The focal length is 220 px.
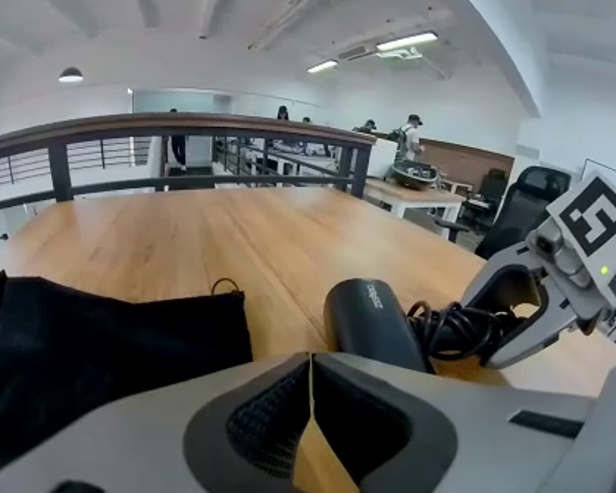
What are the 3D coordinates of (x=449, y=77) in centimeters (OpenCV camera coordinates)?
(269.7, -321.7, 319.8)

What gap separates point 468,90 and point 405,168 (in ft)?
11.818

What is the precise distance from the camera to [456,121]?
337.9cm

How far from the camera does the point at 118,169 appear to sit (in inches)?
162.62

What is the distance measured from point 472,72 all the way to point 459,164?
1.744m

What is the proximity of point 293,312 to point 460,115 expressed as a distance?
4839 mm

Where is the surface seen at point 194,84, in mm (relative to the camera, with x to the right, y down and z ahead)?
(-2723, -3907, 4300)

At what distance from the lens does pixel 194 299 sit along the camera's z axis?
211mm

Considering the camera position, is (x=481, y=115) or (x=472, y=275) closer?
(x=472, y=275)

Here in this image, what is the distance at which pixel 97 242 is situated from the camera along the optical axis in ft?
0.981

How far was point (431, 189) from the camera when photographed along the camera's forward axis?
1.455 metres

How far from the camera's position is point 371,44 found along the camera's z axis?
10.087 ft

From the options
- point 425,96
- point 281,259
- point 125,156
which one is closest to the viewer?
point 281,259

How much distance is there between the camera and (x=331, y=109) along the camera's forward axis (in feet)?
18.320

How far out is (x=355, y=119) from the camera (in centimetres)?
509.7

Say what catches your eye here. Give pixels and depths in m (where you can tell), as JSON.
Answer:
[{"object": "dark railing", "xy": [130, 144]}, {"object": "bag", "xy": [69, 356]}, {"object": "dryer", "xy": [375, 321], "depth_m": 0.158}]

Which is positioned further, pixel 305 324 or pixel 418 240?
pixel 418 240

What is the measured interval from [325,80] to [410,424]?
6.752 metres
